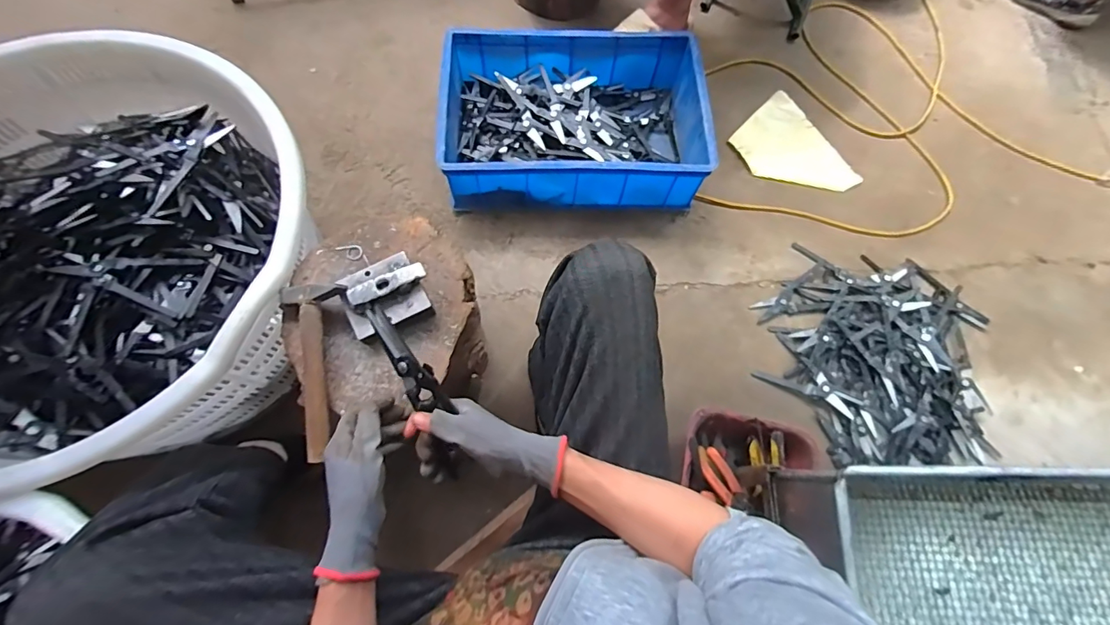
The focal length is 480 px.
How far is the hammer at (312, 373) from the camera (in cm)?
56.5
